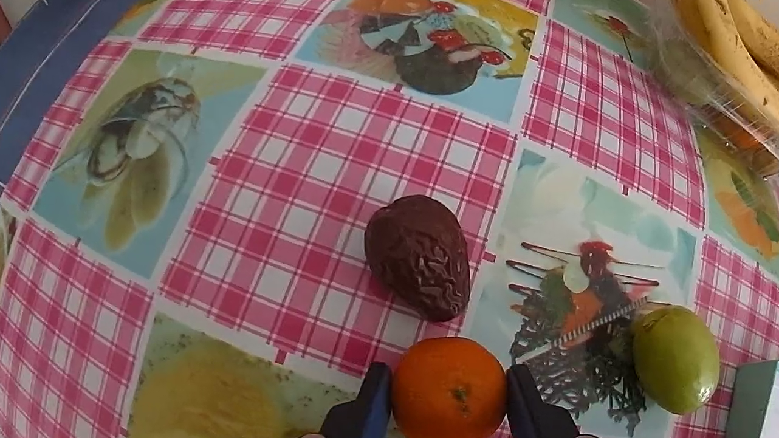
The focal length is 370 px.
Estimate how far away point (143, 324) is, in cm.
11.1
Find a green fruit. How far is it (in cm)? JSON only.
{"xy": [676, 359], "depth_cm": 12.3}
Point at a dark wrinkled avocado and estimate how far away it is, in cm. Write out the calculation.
Pixel: (420, 257)
Edges: (395, 199), (446, 321)
Size in the image = √((446 − 395)² + (321 − 199)²) = 132 px
Physical size ≈ 4.4 cm
Distance from the camera = focal length × physical size ÷ size in the image = 370 × 4.4 ÷ 132 = 12.3 cm
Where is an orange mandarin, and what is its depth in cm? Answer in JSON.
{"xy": [449, 395], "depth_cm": 10.3}
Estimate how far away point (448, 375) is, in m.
0.105
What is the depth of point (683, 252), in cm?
17.0
